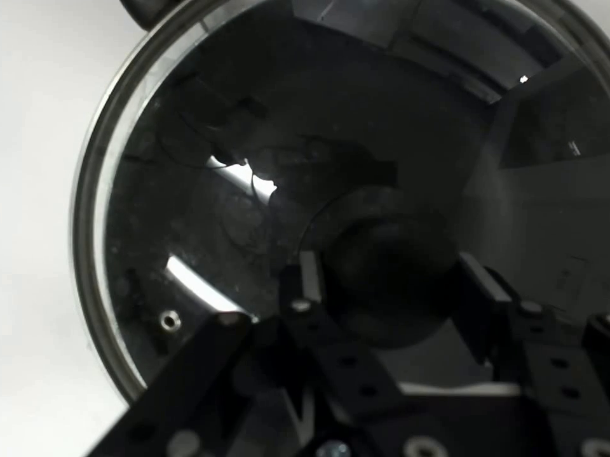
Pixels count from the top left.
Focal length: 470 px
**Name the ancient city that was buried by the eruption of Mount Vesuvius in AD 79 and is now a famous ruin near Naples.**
Pompeii

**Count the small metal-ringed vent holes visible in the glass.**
There is one small metal-ringed vent hole visible.

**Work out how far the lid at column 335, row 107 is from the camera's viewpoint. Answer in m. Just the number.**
0.206

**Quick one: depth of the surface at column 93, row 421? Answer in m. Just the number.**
0.354

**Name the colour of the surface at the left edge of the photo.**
The surface is white.

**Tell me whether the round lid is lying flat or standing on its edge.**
The lid is lying flat.

